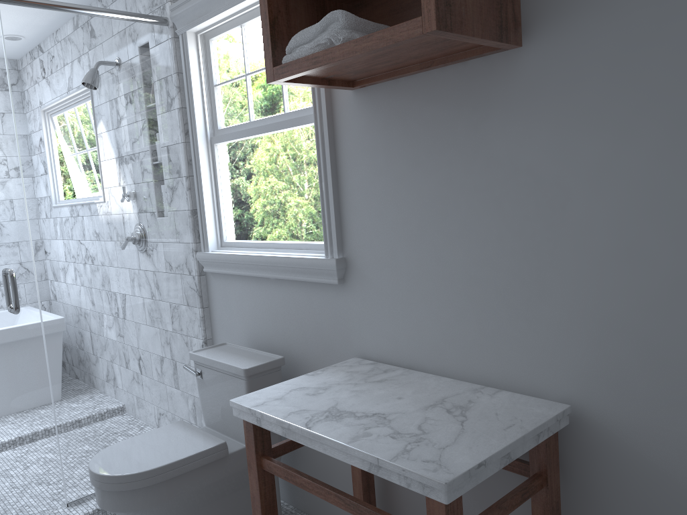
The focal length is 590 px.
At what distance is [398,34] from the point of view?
1.40 meters

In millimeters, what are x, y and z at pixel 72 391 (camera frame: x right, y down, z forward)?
(-2561, 1266, 5628)

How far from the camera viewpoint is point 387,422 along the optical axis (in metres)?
1.55

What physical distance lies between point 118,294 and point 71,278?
746mm

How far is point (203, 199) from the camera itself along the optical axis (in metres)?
2.81

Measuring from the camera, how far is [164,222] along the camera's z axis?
568 centimetres

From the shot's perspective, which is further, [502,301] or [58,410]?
[58,410]

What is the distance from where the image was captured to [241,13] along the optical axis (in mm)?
2487

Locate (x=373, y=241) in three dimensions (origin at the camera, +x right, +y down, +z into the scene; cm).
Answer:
(10, -5, 205)

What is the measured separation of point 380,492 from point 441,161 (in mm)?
1236

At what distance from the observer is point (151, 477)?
81.8 inches

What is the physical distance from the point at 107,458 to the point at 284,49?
158 cm

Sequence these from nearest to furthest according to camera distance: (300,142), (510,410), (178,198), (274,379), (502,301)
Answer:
(510,410), (502,301), (274,379), (178,198), (300,142)

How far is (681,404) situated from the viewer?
1.38m

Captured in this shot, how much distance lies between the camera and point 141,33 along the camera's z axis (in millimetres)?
6454

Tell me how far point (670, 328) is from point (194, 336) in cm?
454

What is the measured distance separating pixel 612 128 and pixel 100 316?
5.28 metres

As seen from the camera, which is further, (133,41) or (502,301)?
(133,41)

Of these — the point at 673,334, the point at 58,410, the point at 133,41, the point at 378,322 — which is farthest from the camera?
the point at 133,41

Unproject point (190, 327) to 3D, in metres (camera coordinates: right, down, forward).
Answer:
(-1.38, 0.63, 5.38)

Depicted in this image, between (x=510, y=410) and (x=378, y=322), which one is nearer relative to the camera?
(x=510, y=410)

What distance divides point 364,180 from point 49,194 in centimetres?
540

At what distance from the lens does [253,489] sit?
1.83 metres
